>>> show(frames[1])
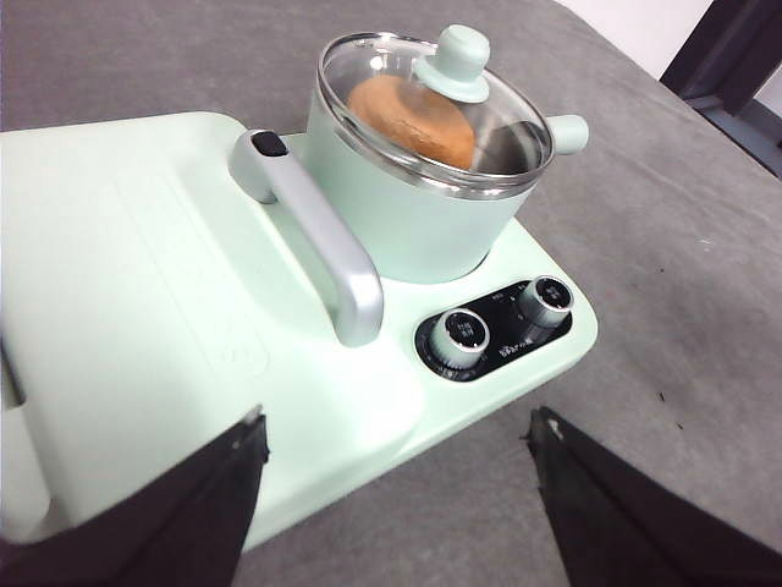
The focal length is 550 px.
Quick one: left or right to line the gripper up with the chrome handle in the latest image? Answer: Left
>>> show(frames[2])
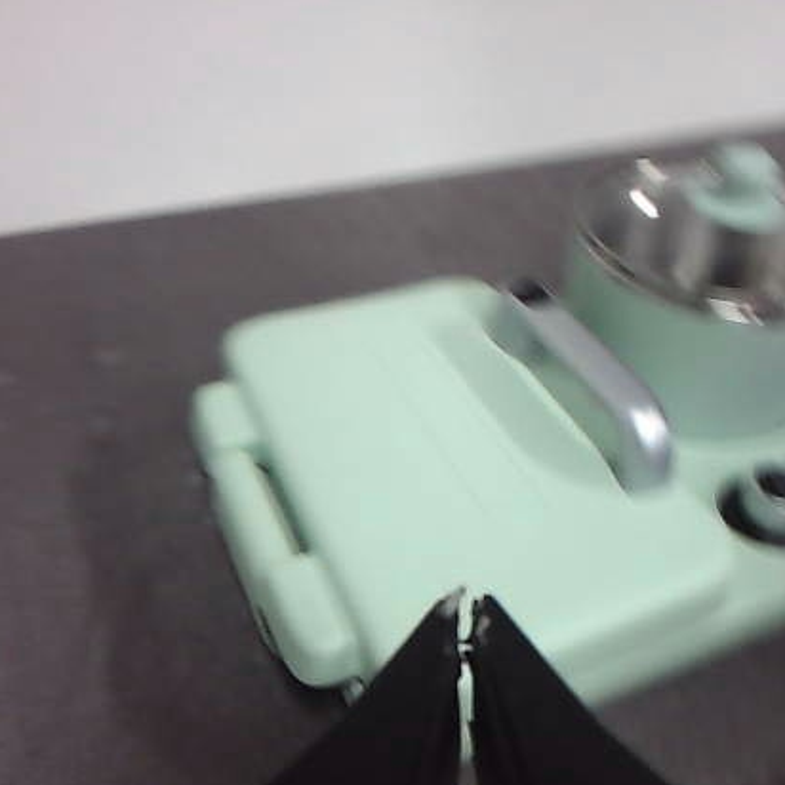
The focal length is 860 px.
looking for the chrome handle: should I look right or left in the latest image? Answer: Right
